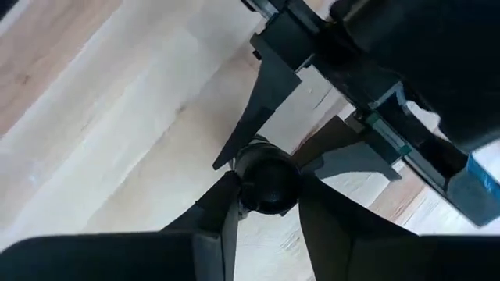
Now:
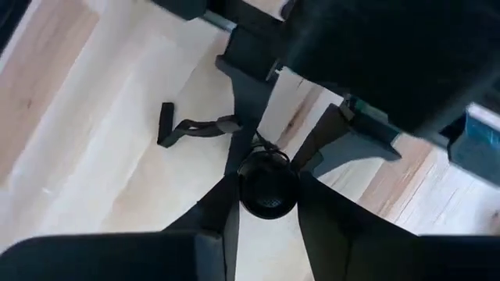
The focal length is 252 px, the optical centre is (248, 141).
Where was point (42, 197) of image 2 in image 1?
[25, 185]
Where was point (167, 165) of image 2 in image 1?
[170, 168]
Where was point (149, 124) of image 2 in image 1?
[158, 122]
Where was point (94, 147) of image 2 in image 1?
[94, 138]
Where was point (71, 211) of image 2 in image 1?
[57, 204]
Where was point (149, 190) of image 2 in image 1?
[147, 191]
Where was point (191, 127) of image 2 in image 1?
moved
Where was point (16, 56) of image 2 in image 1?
[19, 26]
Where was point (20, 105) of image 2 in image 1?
[15, 81]
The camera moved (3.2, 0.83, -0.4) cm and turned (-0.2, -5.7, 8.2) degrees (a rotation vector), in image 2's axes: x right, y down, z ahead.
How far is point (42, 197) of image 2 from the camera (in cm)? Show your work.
In image 1: (25, 185)
Lens distortion: small
Corrected for the turn = (25, 185) rotated by (0.2, 5.7, -8.2) degrees = (74, 208)
Parallax in x = 74 − 42 = 32 px
Pixels from centre = 74 − 248 = -174 px
Depth = (focal length × move right − pixels from centre × move ahead) ÷ parallax = (252 × 3.2 − (-174) × (-0.4)) ÷ 32 = (806.4 − 69.6) ÷ 32 = 736.8 ÷ 32 = 23.0 cm
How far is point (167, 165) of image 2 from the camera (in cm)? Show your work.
In image 1: (170, 168)
Lens distortion: small
Corrected for the turn = (170, 168) rotated by (0.2, 5.7, -8.2) degrees = (201, 175)
Parallax in x = 201 − 167 = 34 px
Pixels from centre = 201 − 248 = -47 px
Depth = (focal length × move right − pixels from centre × move ahead) ÷ parallax = (252 × 3.2 − (-47) × (-0.4)) ÷ 34 = (806.4 − 18.8) ÷ 34 = 787.6 ÷ 34 = 23.2 cm
